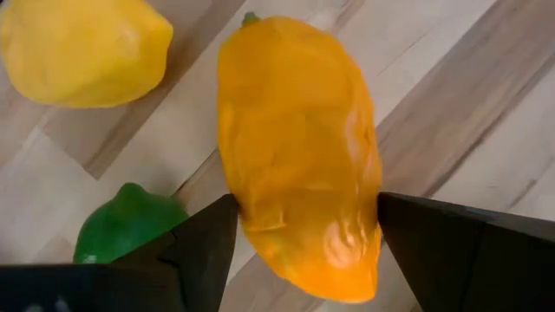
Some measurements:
Q: If the robot pushed the yellow lemon near [82, 52] sideways toward the orange mango near [299, 151], would it push to the left or right, as seen by the camera?
A: right
Q: If this picture were rotated 180 degrees, would the orange mango near [299, 151] end up to the left or right of the green lime near [126, 226]?
A: left
Q: Which side of the photo, bottom or top, should a crop start from so that the orange mango near [299, 151] disappears before the yellow lemon near [82, 52]?
A: bottom
